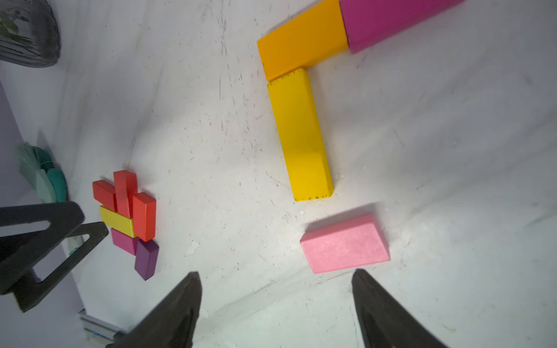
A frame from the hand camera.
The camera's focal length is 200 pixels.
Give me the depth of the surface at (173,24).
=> 20 cm
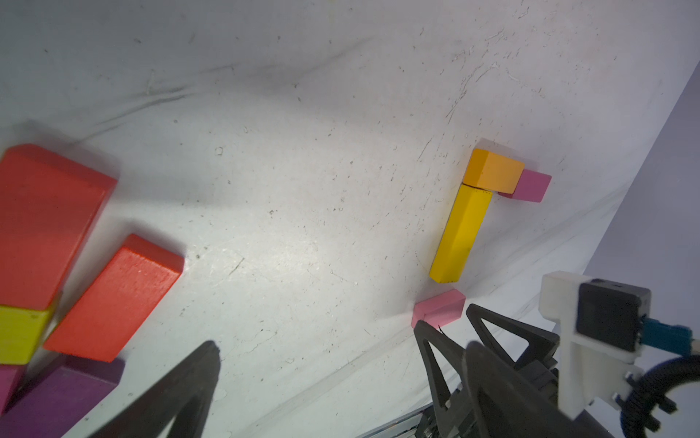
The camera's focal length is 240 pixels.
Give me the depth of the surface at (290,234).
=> 17 cm
